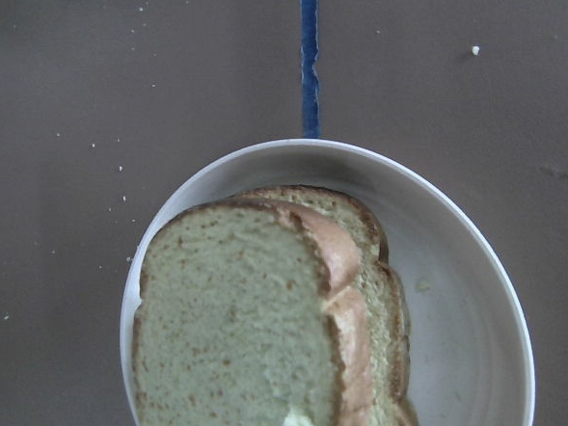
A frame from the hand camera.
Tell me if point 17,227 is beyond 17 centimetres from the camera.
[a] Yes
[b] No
a
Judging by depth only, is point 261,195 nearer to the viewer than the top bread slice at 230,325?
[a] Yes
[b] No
b
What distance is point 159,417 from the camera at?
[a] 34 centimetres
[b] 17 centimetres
b
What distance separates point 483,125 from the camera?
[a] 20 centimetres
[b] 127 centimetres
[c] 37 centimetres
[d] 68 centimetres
a
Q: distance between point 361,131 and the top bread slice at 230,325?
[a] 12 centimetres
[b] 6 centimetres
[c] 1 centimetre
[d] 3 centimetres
a
